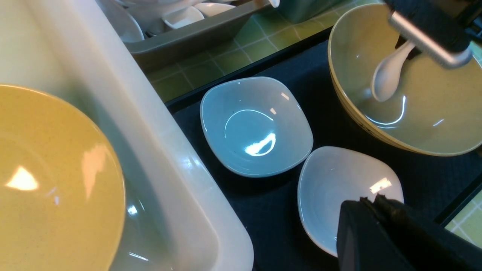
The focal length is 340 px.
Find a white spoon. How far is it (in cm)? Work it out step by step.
Location: (385, 80)
Edges: (379, 65), (399, 74)
Span in pixels = sqrt((399 - 379)**2 + (74 - 65)**2) = 22 px
Physical span ~ 2.7 cm
Distance = focal length * physical span / span in pixels = 340 * 2.7 / 22 = 41.7 cm
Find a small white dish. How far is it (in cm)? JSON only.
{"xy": [257, 130], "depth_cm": 42.6}
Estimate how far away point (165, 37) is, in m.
0.361
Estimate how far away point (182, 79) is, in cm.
45.1
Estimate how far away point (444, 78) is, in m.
0.451
